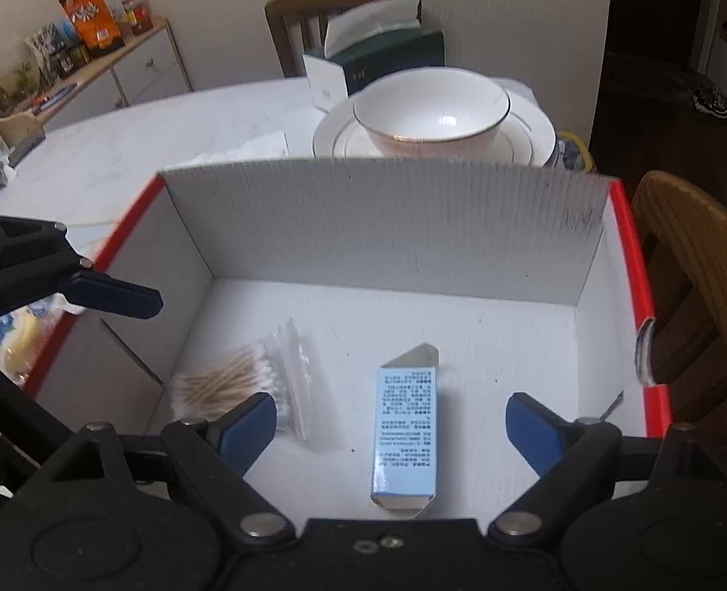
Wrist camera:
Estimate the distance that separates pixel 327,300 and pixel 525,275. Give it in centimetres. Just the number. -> 13.6
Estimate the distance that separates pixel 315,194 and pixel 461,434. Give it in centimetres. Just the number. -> 16.1
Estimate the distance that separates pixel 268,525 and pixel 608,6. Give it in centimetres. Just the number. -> 128.7
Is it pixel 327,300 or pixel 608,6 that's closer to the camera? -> pixel 327,300
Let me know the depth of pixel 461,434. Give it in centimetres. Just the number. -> 23.1
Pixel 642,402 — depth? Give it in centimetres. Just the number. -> 12.8
